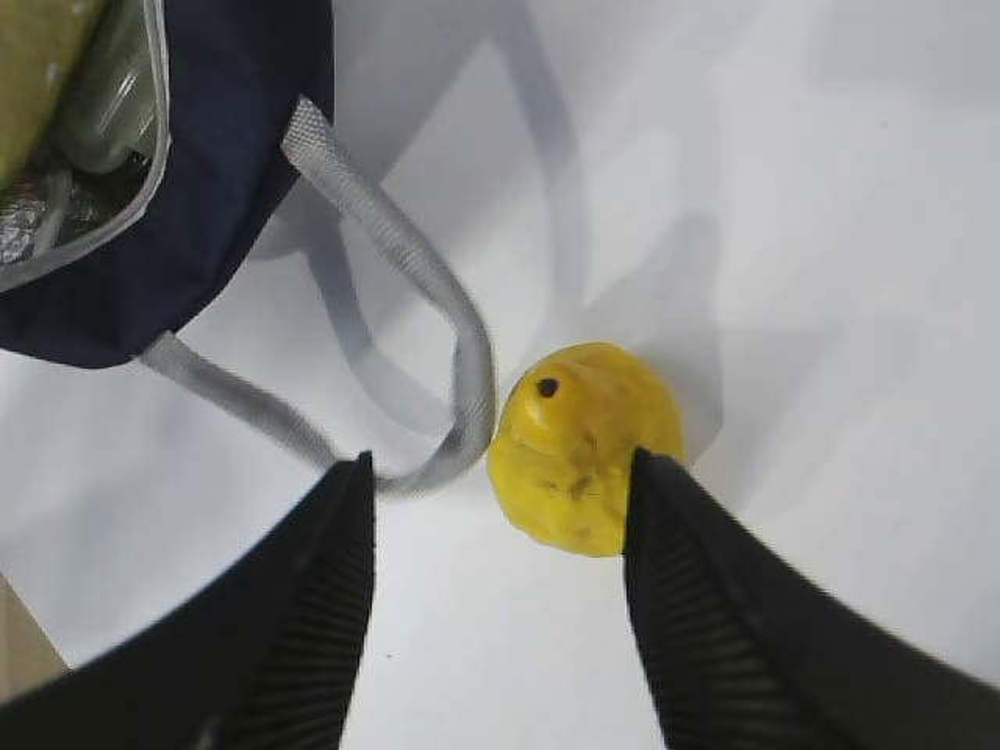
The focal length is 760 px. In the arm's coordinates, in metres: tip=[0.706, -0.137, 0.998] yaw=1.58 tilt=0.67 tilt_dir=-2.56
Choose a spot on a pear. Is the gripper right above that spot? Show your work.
Pear: pixel (586, 446)
Going straight down, the gripper lands at: (683, 466)
Error right in the picture ≈ -0.020 m
Error up in the picture ≈ 0.009 m
Picture right, in the arm's axes = (cos(yaw), sin(yaw)) = (cos(1.58), sin(1.58)) = (-0.009, 1.000)
Picture up, in the arm's axes = (-sin(yaw), cos(yaw)) = (-1.000, -0.009)
Move = error right · picture right + error up · picture up = -0.020 · (-0.009, 1.000) + 0.009 · (-1.000, -0.009) = (-0.009, -0.020) m
Goal = tip + move = (0.706, -0.137) + (-0.009, -0.020) = (0.697, -0.157) m
Length of the move = √((-0.009)² + (-0.020)²) = 0.022 m
Lined up (within 0.02 m)? 0.022 ≥ 0.02, so no
